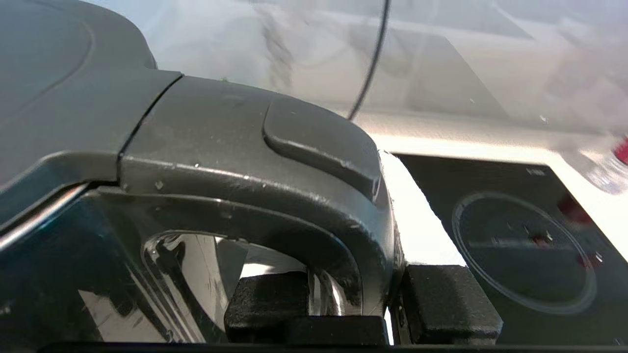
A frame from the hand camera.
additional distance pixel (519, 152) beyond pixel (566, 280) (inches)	7.9
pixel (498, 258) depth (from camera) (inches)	16.8
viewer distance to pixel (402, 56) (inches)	20.2
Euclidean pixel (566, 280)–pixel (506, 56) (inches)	14.0
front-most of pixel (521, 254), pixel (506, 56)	pixel (521, 254)
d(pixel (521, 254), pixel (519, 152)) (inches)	10.4
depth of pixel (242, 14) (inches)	18.0
